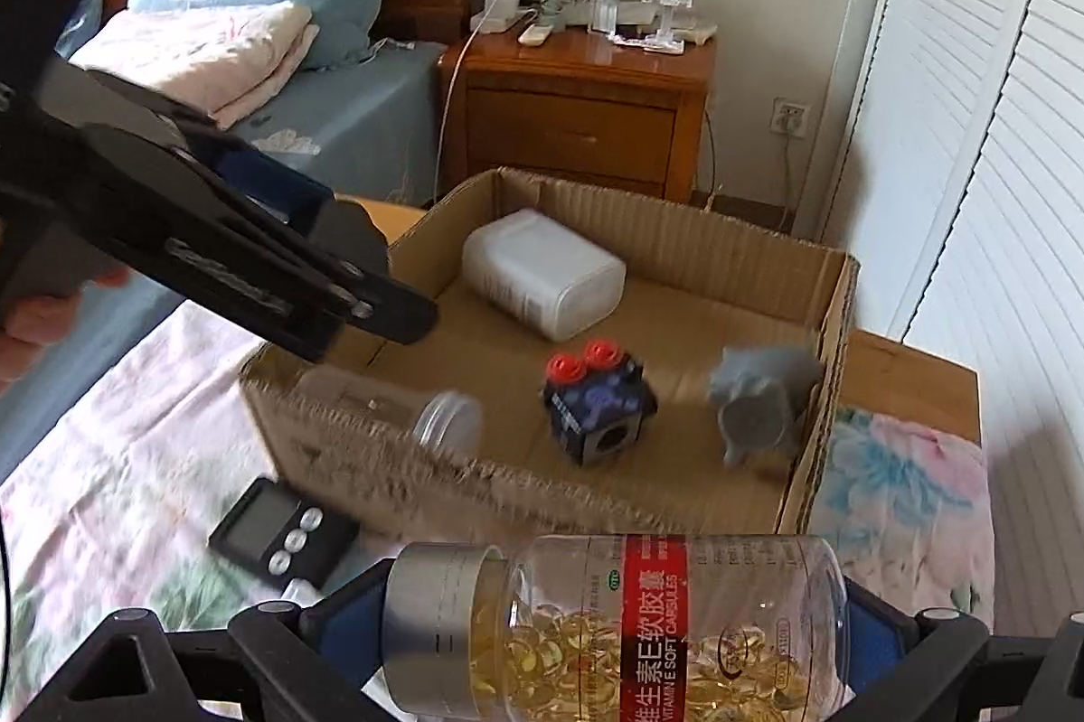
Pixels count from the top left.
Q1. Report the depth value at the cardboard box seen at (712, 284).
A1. It's 444 mm away.

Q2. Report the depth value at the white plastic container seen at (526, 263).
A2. It's 392 mm away.

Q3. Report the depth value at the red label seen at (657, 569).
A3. It's 114 mm away.

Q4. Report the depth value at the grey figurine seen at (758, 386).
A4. It's 304 mm away.

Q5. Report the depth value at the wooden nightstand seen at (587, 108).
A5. It's 1085 mm away.

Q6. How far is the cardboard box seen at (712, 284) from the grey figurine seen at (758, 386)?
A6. Approximately 159 mm.

